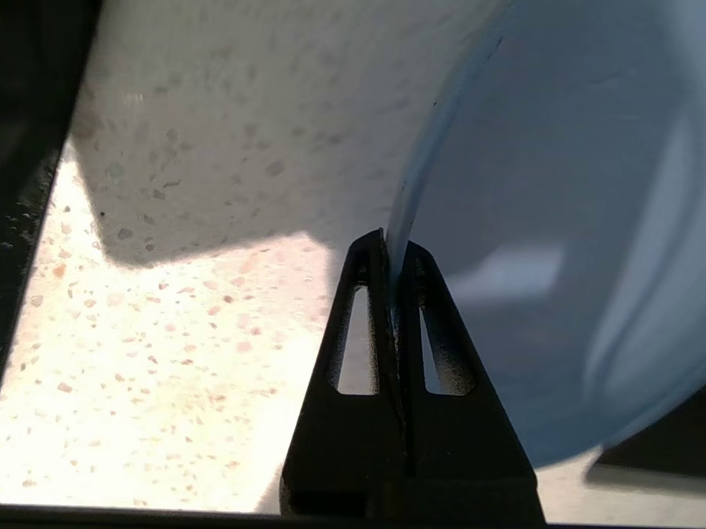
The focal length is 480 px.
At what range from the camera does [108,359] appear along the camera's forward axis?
0.471 ft

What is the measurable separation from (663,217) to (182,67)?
0.581 ft

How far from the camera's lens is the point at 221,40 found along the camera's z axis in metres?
0.116

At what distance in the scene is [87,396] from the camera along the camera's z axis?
0.147 m

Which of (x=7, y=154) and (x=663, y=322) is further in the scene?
(x=663, y=322)

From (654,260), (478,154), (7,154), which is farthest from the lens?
(654,260)

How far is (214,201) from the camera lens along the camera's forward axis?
13.3 centimetres

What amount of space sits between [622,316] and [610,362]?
0.067ft

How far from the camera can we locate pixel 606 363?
0.203 m

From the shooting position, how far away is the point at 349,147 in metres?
0.141

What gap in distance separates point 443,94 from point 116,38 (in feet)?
0.284

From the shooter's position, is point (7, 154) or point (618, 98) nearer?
point (7, 154)

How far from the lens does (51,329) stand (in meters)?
0.133

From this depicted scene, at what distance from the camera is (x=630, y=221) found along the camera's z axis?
0.182 metres

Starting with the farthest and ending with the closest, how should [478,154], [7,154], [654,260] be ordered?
1. [654,260]
2. [478,154]
3. [7,154]

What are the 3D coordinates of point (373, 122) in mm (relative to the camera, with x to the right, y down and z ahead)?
(6, -41, 140)

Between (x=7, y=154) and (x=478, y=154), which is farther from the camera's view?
(x=478, y=154)

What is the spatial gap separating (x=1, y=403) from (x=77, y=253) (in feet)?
0.180

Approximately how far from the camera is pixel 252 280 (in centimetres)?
14.9

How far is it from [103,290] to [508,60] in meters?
0.131

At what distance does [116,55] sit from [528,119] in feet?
0.374

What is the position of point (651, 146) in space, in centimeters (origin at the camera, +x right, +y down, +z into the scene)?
(10.3, -4.1, 16.9)

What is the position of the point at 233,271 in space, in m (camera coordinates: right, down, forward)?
(-0.036, 0.002, 0.145)
